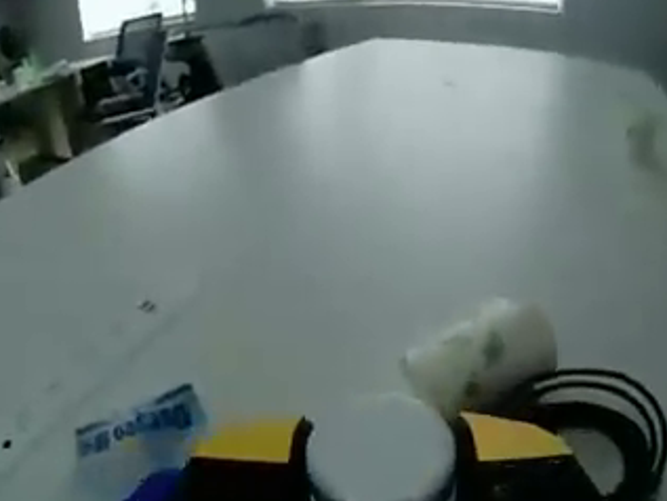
(1) From the viewpoint of this shot, is the white desk at (379, 179) under 10 inches away? Answer yes or no.
Solution: No.
(2) The spot at (154, 34) is how far from the camera?
Solution: 101.6 inches.
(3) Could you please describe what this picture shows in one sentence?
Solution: A gripper with yellow and black fingers holds a round white object over a large white table, with a few small items nearby and an office chair in the background.
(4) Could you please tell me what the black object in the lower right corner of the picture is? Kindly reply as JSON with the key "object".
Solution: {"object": "coiled black cable"}
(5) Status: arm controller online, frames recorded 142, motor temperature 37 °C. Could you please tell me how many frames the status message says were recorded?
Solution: The status message says 142 frames were recorded.
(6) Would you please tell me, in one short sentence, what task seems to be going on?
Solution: The gripper seems to be picking up or moving a round white object on a table.
